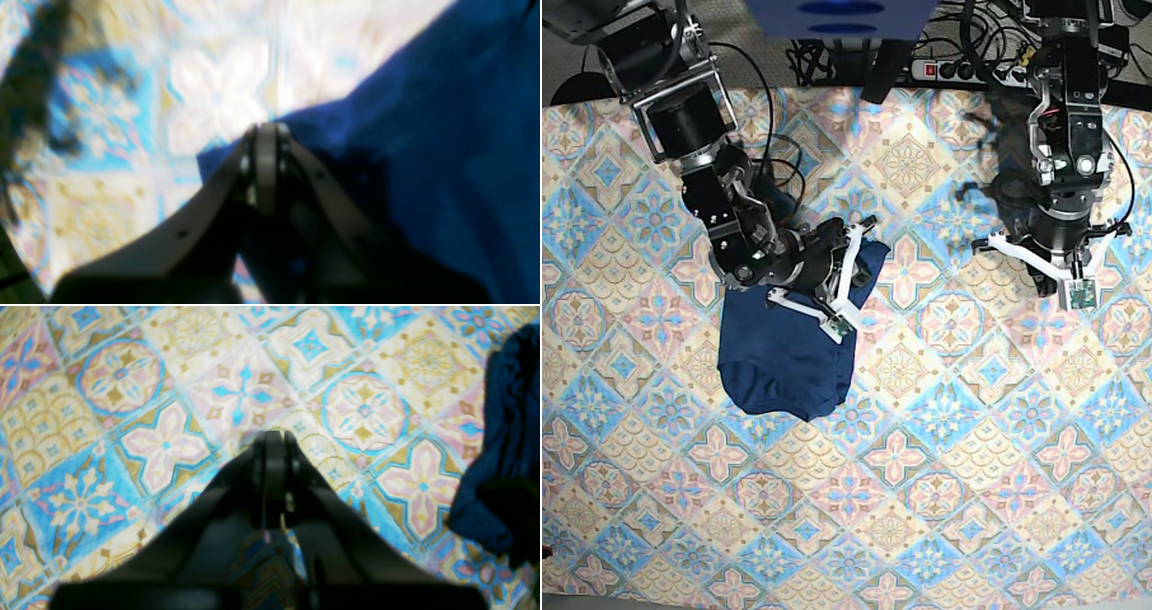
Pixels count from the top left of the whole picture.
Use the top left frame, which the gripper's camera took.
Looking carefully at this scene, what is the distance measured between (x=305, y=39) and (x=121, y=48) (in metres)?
0.123

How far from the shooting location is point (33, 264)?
0.578ft

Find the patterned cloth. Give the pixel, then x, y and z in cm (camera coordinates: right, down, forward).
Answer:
(219, 75), at (-3.0, -4.5, 13.6)

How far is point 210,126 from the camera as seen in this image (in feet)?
0.457

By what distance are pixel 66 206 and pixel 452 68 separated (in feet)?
0.830

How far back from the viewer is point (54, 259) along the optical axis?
0.560 ft

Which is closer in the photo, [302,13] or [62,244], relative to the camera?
[302,13]

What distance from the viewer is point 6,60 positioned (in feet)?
0.590

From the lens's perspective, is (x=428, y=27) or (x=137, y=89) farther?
(x=137, y=89)

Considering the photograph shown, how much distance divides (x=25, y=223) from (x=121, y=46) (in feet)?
0.525

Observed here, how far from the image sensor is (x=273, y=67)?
0.419 ft

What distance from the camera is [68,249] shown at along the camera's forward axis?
168 millimetres

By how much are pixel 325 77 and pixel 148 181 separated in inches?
5.02

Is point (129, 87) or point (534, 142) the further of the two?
point (129, 87)

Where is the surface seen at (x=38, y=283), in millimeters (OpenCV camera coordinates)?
(-181, 102, 176)

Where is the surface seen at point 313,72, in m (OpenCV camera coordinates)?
(0.023, -0.042, 0.123)

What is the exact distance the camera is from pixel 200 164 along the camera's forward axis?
14.2 centimetres

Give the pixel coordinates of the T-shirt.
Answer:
[422,160]

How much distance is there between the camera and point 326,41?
122 millimetres
